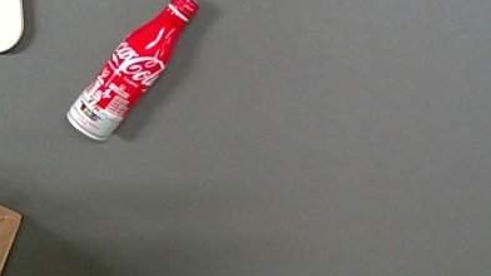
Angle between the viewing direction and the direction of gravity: 11°
